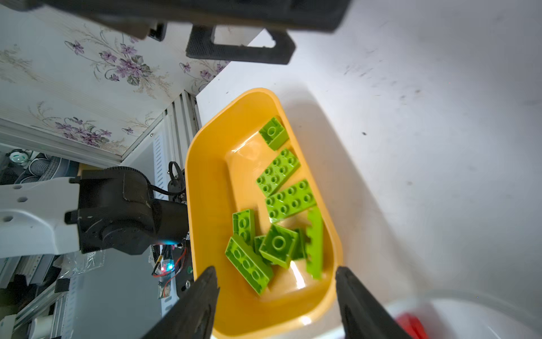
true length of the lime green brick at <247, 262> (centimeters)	6.7
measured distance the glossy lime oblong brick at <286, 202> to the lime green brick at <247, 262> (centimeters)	7.9
